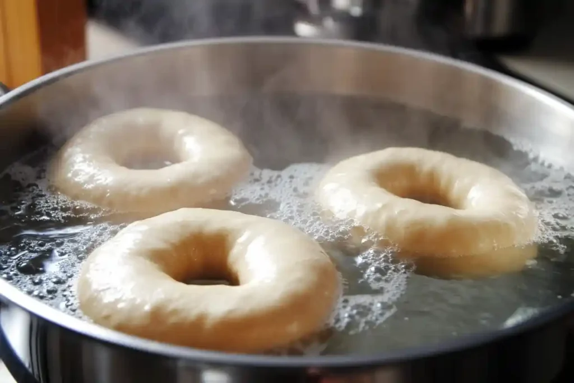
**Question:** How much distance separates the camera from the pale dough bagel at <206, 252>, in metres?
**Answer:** About 0.436 m from the camera.

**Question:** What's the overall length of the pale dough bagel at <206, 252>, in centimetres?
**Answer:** I'd put the pale dough bagel at <206, 252> at 10.3 cm.

